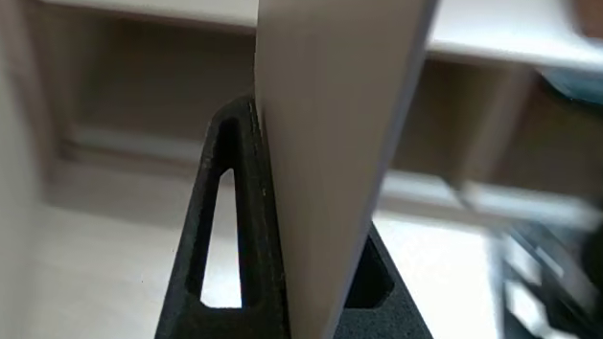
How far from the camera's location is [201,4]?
98.0 cm

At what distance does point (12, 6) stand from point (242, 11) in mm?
354

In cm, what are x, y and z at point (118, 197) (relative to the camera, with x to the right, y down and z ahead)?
(-36.4, 5.6, 120.0)

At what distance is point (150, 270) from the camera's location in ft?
3.64

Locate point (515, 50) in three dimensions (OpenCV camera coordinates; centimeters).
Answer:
(28.4, -16.3, 89.9)

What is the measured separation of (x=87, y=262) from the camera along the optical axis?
1096 millimetres

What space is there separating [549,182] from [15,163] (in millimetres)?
959

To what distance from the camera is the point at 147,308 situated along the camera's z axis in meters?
1.06

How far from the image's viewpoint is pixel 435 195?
1.16m

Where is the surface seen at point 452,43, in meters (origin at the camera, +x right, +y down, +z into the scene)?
(0.200, -0.173, 0.891)

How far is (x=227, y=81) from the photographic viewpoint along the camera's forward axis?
1383mm

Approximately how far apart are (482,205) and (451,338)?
0.28 m

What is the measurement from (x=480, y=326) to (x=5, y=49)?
862 mm

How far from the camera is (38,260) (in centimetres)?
108.2

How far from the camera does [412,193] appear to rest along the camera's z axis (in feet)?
3.76

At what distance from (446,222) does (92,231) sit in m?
0.64

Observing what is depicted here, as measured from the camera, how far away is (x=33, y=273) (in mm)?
1061
